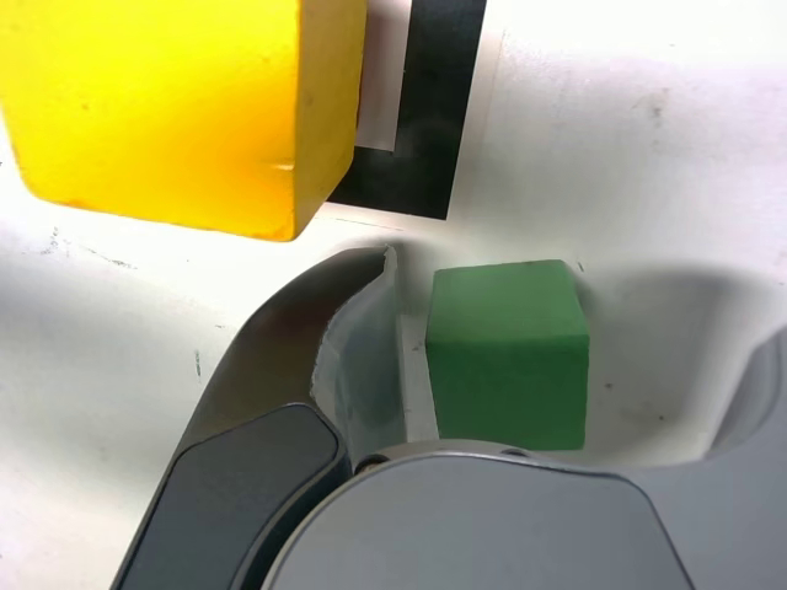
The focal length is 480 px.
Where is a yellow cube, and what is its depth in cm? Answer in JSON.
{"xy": [194, 113], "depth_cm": 5.9}
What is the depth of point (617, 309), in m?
0.153
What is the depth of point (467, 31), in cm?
12.0
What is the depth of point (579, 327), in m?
0.115
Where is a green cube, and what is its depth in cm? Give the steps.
Location: (507, 334)
Endpoints: (427, 355), (588, 355)
Size in the image = 588 - 427 = 161 px
True size ≈ 3.8 cm
Distance = focal length × true size / size in the image = 480 × 3.8 / 161 = 11.3 cm
